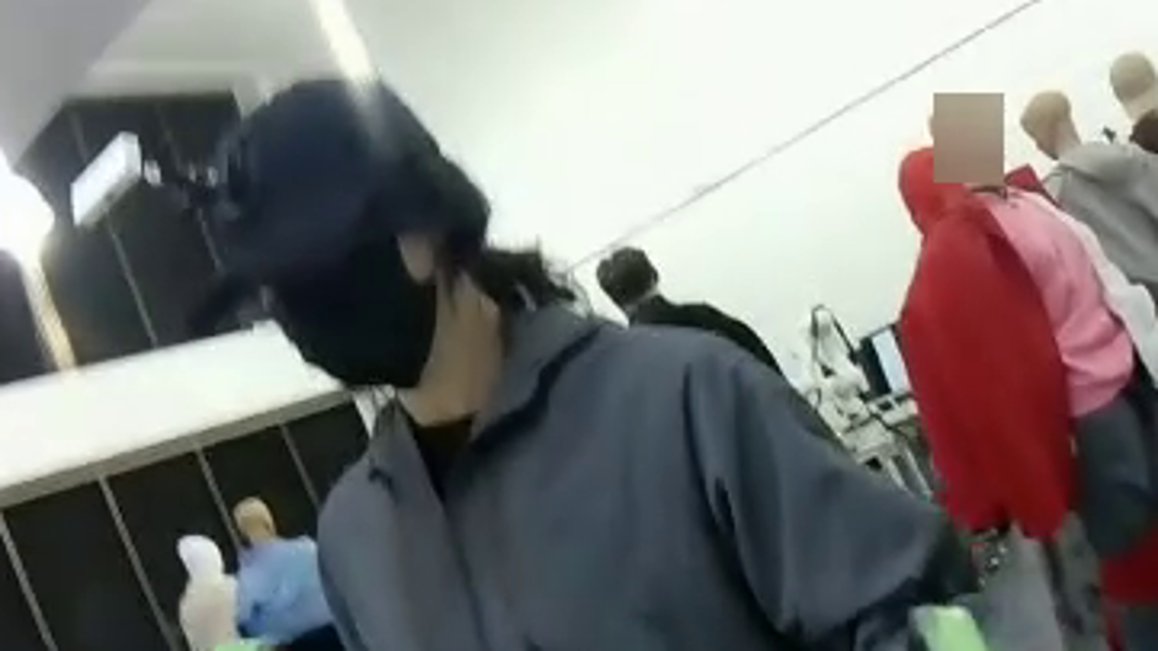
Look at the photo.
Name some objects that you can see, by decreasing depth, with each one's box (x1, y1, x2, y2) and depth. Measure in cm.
1. black face mask: [269, 237, 436, 388], 86.6 cm
2. black cap: [209, 77, 488, 285], 85.6 cm

